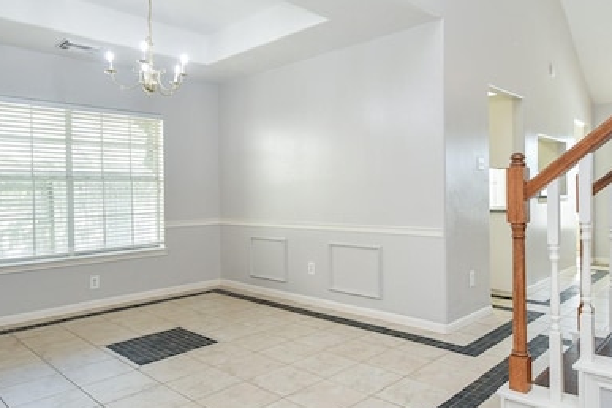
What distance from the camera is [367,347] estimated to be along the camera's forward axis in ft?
11.3

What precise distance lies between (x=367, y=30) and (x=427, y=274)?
2.07 m

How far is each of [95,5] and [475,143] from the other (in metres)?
3.52

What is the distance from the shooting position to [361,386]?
2.77 meters

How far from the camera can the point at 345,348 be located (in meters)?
3.42

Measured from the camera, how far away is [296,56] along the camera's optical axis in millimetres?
4546

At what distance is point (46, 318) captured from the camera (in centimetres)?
451

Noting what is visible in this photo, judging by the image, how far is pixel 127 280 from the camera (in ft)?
16.7

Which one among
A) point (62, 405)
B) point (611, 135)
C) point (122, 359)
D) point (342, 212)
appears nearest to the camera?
point (611, 135)

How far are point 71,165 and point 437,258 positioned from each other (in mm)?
3586

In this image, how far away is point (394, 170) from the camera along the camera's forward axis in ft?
12.8

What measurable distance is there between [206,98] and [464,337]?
3933mm

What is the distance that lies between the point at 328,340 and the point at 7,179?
318 cm

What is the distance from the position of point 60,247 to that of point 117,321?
3.18 feet

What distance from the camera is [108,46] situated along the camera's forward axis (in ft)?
14.1

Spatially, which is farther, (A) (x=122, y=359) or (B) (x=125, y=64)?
(B) (x=125, y=64)

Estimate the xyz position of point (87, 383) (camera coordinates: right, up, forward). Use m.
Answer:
(-1.32, -1.09, 3.03)

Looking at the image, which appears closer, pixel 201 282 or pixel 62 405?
pixel 62 405

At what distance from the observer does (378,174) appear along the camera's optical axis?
13.2 ft

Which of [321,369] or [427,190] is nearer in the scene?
[321,369]

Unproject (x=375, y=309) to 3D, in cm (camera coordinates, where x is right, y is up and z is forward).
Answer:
(63, -92, 412)

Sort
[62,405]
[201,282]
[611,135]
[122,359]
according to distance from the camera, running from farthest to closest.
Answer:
[201,282] > [122,359] > [62,405] > [611,135]

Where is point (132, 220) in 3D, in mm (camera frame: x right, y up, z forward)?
(-1831, -166, 5144)
